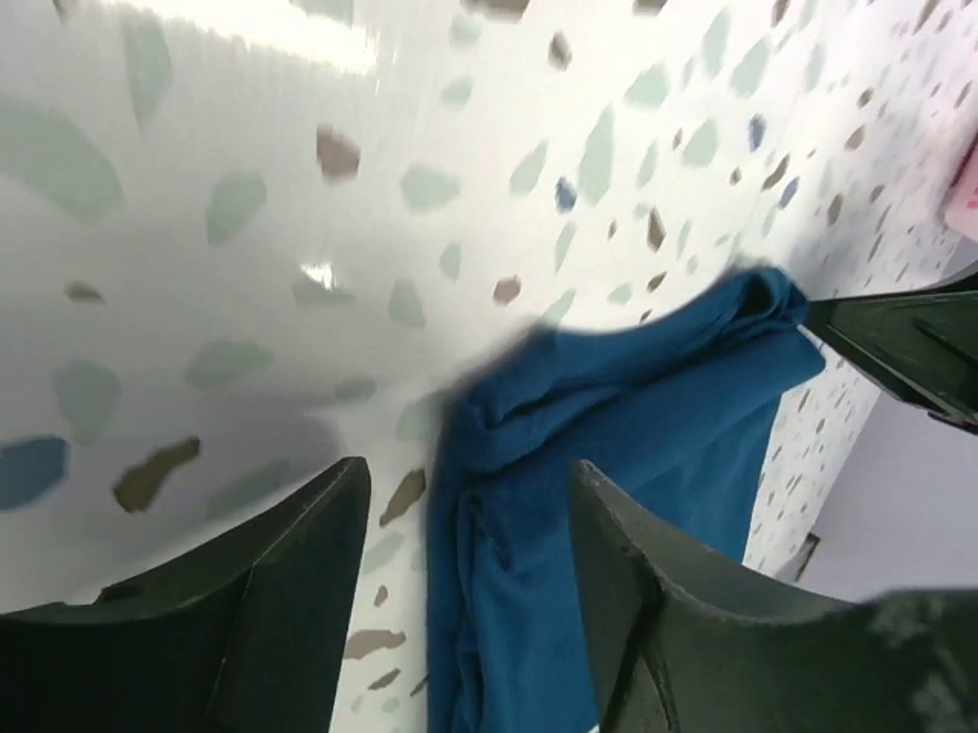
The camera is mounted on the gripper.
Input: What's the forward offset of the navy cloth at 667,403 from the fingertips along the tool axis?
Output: About 0.057 m
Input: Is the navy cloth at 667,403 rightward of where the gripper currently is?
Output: Yes
